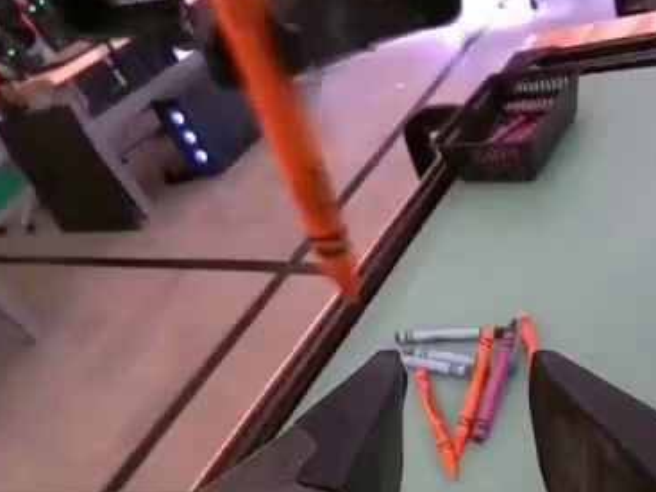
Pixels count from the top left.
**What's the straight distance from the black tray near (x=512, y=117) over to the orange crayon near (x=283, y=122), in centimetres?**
The black tray near (x=512, y=117) and the orange crayon near (x=283, y=122) are 59.0cm apart.

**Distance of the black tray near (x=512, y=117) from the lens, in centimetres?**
The black tray near (x=512, y=117) appears at a camera distance of 64.2cm.

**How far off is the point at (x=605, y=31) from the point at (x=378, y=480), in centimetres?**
The vector from the point at (x=378, y=480) to the point at (x=605, y=31) has a length of 78.4cm.

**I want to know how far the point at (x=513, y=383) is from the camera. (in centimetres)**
From where the picture was taken, the point at (x=513, y=383) is about 37.2cm away.

